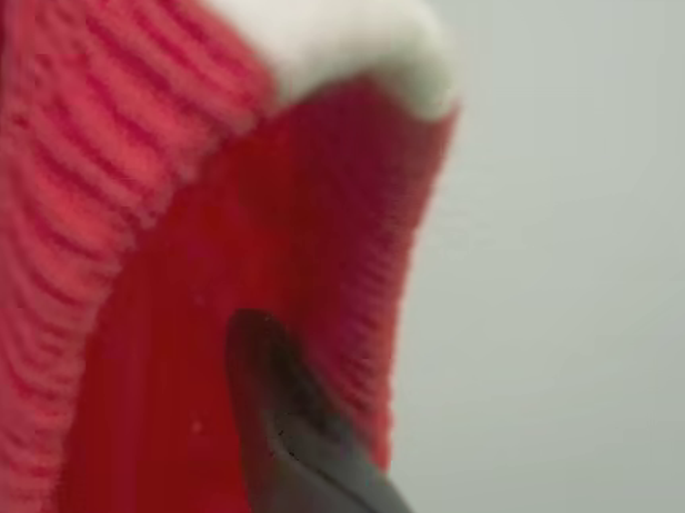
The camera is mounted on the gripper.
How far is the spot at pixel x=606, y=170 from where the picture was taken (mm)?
581 millimetres
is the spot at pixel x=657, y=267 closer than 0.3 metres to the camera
no
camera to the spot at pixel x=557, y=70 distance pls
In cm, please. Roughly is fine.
58 centimetres
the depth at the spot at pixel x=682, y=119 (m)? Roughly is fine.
0.56 metres
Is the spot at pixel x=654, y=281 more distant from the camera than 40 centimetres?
yes
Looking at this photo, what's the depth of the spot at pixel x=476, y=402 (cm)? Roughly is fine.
65 centimetres
